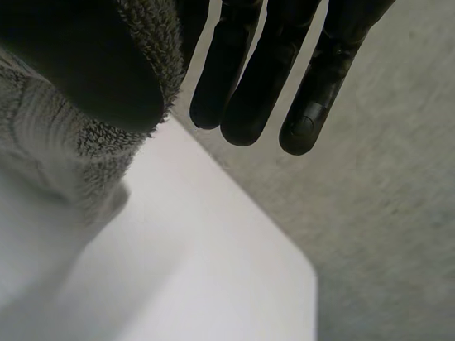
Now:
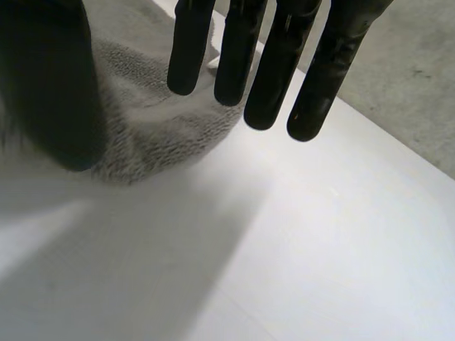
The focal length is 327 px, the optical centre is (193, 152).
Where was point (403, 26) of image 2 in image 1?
[271, 124]
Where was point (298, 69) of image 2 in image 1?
[194, 140]
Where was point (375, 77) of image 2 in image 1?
[249, 158]
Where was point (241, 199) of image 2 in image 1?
[81, 261]
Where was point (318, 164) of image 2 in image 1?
[165, 232]
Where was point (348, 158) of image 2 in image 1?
[198, 227]
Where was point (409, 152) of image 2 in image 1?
[266, 221]
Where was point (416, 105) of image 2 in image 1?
[275, 185]
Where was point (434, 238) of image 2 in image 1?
[241, 296]
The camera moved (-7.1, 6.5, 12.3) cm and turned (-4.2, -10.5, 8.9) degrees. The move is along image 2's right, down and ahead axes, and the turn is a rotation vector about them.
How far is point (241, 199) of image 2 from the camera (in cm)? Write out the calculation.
Same point in image 1: (81, 261)
Lens distortion: small
With the camera's turn undone = (81, 261) rotated by (4.2, 10.5, -8.9) degrees = (161, 242)
Shift in x = 161 - 241 = -80 px
Pixels from centre = 161 - 193 = -32 px
Depth = (focal length * move right - pixels from centre * move ahead) / shift = (327 * (-7.1) - (-32) * 12.3) / (-80) = (-2321.7 - (-393.6)) / (-80) = -1928.1 / (-80) = 24.1 cm
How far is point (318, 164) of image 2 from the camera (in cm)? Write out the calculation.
Same point in image 1: (165, 232)
Lens distortion: small
With the camera's turn undone = (165, 232) rotated by (4.2, 10.5, -8.9) degrees = (236, 206)
Shift in x = 236 - 318 = -82 px
Pixels from centre = 236 - 193 = 43 px
Depth = (focal length * move right - pixels from centre * move ahead) / shift = (327 * (-7.1) - 43 * 12.3) / (-82) = (-2321.7 - 528.9) / (-82) = -2850.6 / (-82) = 34.8 cm
